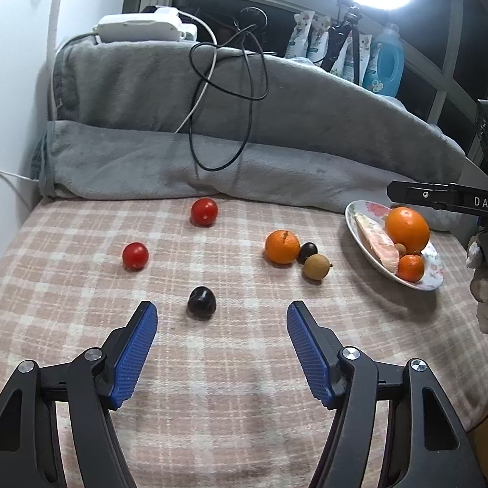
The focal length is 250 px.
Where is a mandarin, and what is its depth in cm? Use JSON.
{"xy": [282, 247], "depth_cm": 24.3}
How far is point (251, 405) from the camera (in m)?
0.145
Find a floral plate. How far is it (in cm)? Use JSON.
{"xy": [360, 208], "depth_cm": 33.1}
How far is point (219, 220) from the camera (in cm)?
29.8
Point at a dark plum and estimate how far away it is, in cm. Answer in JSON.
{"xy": [202, 301], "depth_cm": 19.0}
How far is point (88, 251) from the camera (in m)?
0.227
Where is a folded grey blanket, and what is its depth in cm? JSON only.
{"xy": [227, 143], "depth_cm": 31.2}
